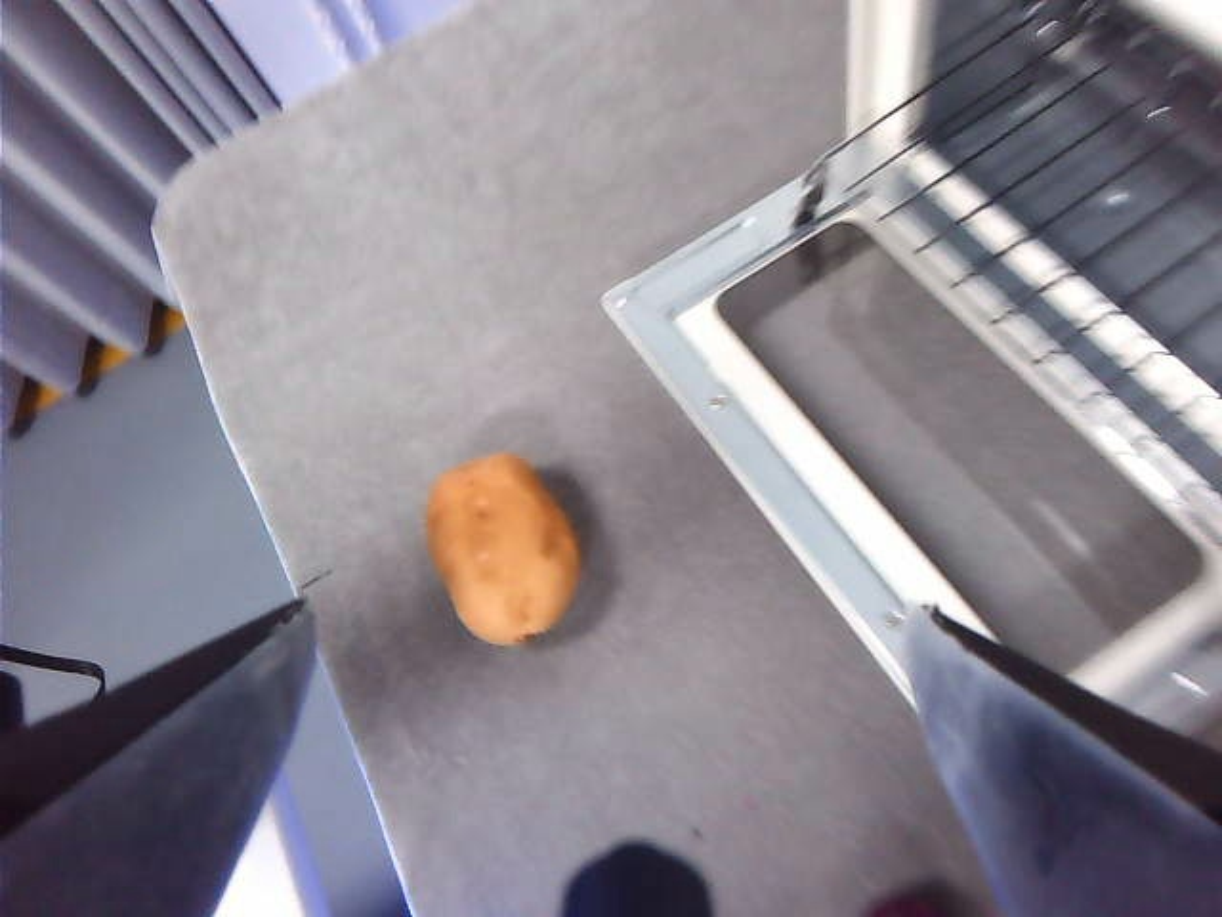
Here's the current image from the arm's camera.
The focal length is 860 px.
Which has the larger depth value, the grey table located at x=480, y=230 or the tan-orange potato? Reply in plain English. Answer: Of the grey table and the tan-orange potato, the one farther from the camera is the grey table.
The tan-orange potato: how wide? Answer in metres. Reply in plain English. Answer: Side to side, the width of the tan-orange potato is about 0.064 meters.
Give an estimate of the distance between the grey table and the tan-orange potato located at x=501, y=547. Answer in metres. Reply in plain English. Answer: A straight line from the grey table to the tan-orange potato would be 0.235 meters long.
